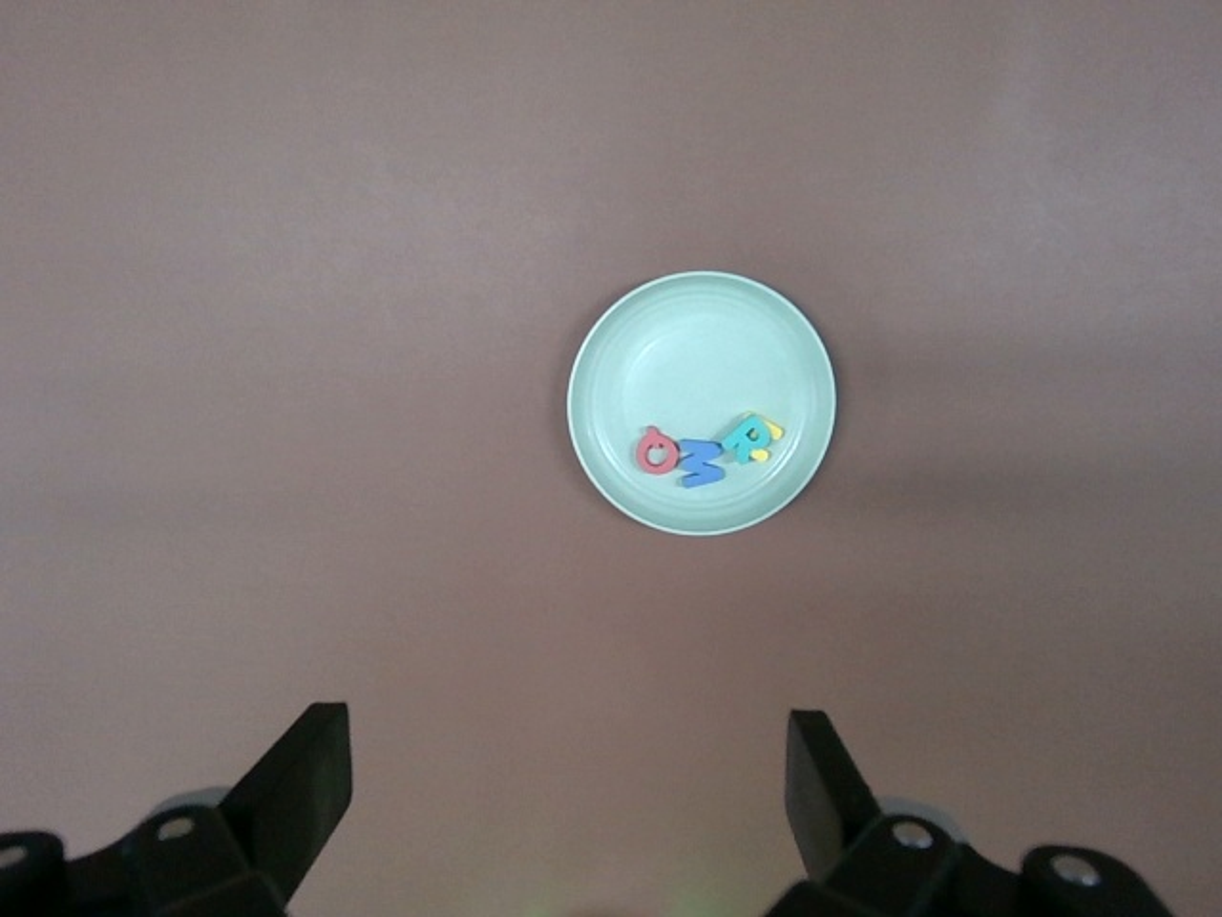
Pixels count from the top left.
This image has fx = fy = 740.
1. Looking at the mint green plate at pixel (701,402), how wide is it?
20.0 centimeters.
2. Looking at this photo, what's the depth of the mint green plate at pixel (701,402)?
57.6 centimeters.
